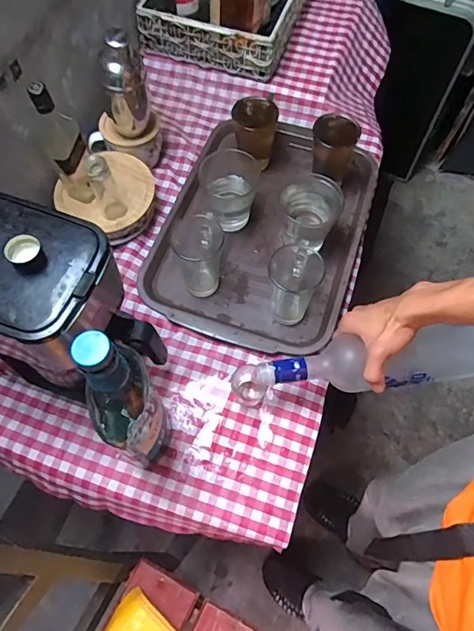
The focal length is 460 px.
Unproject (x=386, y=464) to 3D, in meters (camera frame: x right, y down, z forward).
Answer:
(0.405, 0.403, 1.236)

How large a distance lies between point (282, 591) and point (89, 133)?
1.057 meters

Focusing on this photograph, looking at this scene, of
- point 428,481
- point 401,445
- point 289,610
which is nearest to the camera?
point 428,481

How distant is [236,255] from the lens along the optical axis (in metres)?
0.724

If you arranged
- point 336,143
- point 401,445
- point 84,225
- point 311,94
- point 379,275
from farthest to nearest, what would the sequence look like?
1. point 379,275
2. point 401,445
3. point 311,94
4. point 336,143
5. point 84,225

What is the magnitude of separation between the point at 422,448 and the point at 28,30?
4.120ft

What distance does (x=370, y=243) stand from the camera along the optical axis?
1.506 m

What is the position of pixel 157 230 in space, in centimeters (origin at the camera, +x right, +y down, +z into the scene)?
(-12.9, -13.9, 74.1)

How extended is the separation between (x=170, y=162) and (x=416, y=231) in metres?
1.030

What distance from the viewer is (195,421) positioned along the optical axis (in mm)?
612

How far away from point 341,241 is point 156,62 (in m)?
0.491

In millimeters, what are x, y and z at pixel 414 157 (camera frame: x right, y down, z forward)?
(617, -550, 1588)

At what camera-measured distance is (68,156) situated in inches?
24.39

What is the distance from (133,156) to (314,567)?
1.000 metres

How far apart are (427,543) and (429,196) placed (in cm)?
142.2

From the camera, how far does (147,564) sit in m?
0.770

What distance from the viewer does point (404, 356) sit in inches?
22.14

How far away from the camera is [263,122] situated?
747mm

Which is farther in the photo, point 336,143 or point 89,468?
point 336,143

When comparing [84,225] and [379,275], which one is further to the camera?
[379,275]

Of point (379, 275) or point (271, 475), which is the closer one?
point (271, 475)

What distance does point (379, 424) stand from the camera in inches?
49.99

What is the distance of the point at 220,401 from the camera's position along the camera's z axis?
623mm
